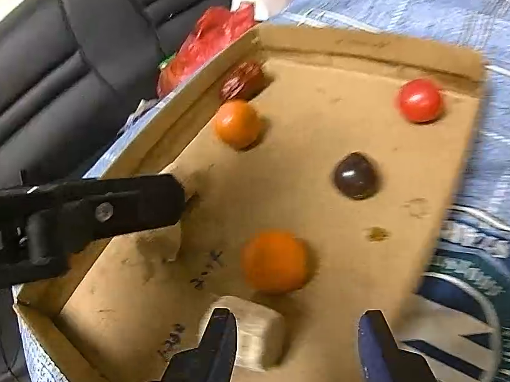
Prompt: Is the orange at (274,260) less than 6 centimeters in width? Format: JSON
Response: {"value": true}

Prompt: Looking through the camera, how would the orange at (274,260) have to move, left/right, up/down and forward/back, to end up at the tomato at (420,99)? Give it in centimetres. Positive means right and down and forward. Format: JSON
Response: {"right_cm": 9.1, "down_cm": -9.7, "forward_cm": 4.3}

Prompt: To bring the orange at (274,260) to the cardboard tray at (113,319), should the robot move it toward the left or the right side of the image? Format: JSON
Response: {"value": "left"}

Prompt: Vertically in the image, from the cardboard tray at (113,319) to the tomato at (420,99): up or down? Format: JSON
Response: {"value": "up"}

